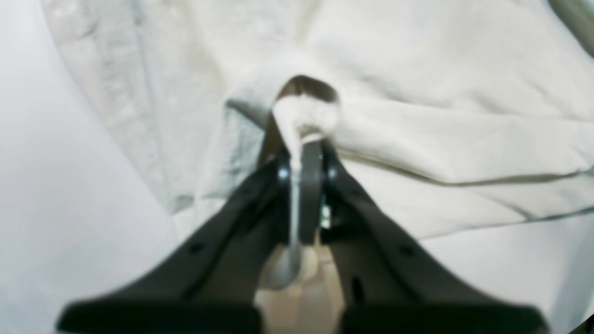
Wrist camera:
Tell me which of the spot at pixel 487,82 and the spot at pixel 46,128 is more distant from the lens.
The spot at pixel 487,82

Tell me which of the spot at pixel 265,203 and the spot at pixel 102,136 is more distant from the lens.
The spot at pixel 102,136

Estimate the distance between the camera and the spot at pixel 50,25. Give it in centimetres.
10.1 cm

What's the depth of the spot at pixel 48,198 in this frame in centimetres?
11.0 cm

What's the depth of the spot at pixel 55,206 in this frame in centimetres?
11.1 cm

Estimate the distance that separates the spot at pixel 102,136 and the spot at pixel 265,203. Give it in centimetres.
8.5 cm

